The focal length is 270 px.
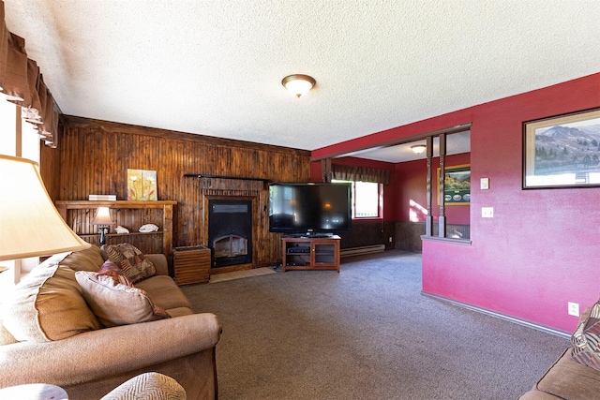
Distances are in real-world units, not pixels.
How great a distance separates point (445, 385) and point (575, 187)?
2.19 meters

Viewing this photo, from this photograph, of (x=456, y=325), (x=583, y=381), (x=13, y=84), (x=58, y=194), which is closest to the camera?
(x=583, y=381)

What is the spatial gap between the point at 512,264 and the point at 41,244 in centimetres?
375

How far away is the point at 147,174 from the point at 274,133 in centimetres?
214

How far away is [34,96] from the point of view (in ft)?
6.30

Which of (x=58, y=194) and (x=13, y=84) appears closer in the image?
(x=13, y=84)

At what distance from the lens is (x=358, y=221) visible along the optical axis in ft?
23.2

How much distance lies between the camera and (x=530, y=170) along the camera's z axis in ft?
9.12

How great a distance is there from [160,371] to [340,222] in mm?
4160

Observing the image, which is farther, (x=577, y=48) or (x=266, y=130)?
(x=266, y=130)

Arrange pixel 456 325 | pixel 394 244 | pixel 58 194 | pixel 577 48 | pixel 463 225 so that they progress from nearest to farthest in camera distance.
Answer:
pixel 577 48, pixel 456 325, pixel 58 194, pixel 463 225, pixel 394 244

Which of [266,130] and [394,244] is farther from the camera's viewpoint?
[394,244]

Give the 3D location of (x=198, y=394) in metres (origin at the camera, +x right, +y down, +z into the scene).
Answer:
(-0.54, 1.03, 1.42)

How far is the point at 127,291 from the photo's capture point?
139 cm

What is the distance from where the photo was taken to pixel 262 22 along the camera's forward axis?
1.79m

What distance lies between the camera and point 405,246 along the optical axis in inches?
293

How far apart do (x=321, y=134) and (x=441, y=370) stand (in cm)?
366

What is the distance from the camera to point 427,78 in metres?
2.54

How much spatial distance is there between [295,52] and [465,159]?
551 centimetres

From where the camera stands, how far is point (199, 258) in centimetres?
424

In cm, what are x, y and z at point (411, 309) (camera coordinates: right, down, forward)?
(131, 130, 318)

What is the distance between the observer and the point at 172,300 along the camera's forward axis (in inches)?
90.2

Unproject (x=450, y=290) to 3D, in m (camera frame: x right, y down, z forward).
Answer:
(1.92, 1.16, 3.44)
